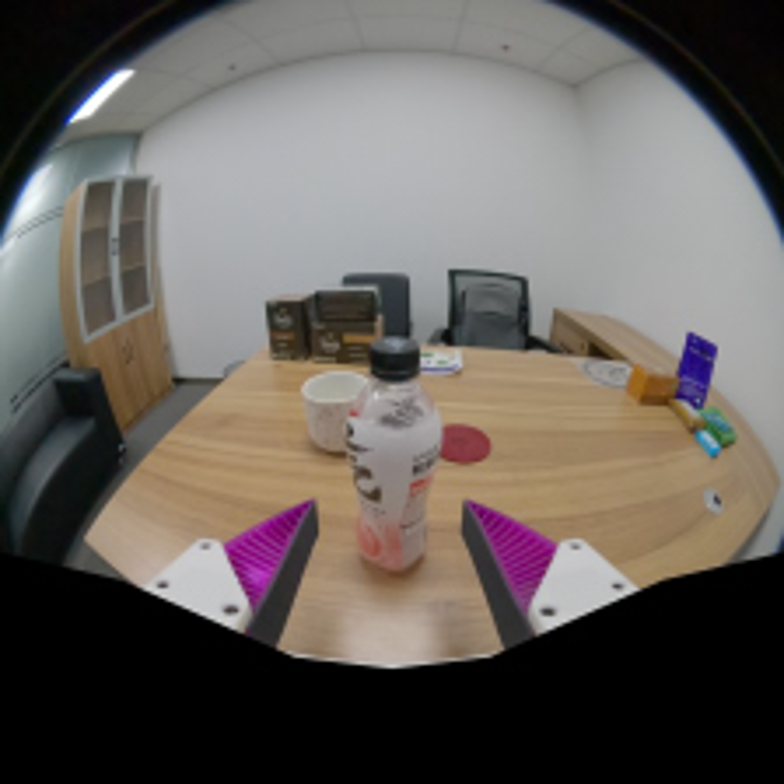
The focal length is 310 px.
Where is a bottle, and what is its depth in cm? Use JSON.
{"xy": [393, 428], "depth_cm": 17.8}
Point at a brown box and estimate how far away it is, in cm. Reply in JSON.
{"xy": [288, 320], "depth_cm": 65.5}
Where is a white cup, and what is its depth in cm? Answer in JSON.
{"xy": [323, 418], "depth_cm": 37.2}
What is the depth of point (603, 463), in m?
0.374
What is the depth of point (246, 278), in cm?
180.5
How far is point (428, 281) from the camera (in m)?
1.758
